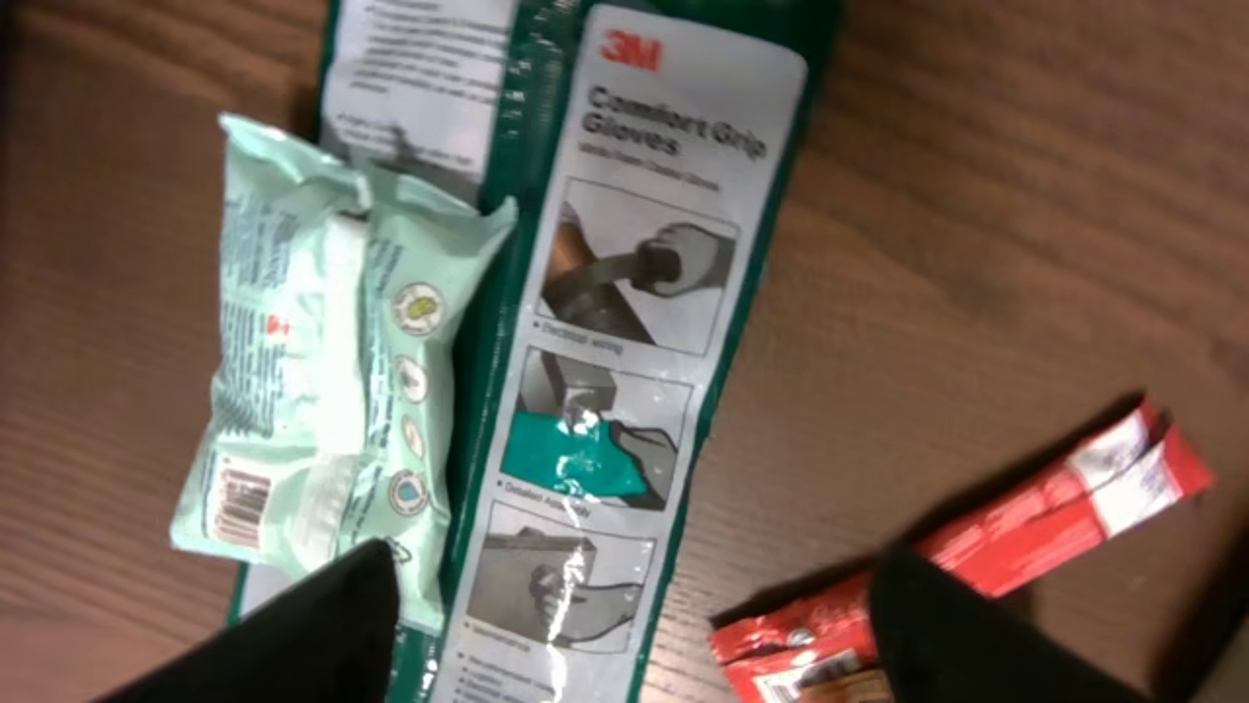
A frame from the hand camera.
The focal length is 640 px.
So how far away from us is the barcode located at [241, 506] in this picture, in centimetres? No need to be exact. around 18 centimetres
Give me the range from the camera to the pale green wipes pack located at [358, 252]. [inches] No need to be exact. around 6 inches
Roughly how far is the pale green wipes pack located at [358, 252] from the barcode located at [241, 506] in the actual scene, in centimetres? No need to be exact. around 8 centimetres
